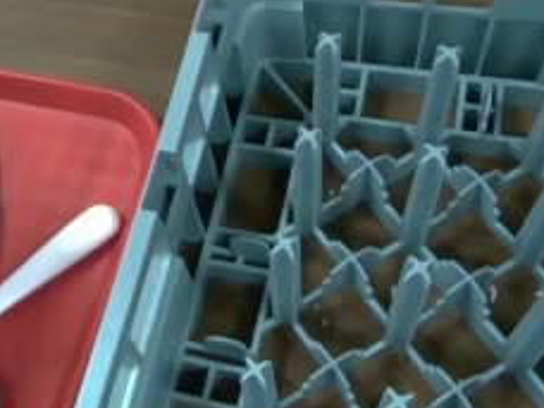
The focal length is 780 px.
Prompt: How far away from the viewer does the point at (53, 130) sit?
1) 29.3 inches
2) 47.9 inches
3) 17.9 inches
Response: 3)

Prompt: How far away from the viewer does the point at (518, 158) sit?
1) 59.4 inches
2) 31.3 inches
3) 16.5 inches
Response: 3)

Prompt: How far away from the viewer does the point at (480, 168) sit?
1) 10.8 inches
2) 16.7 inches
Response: 2)

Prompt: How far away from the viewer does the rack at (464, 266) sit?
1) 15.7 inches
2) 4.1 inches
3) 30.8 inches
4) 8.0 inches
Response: 1)

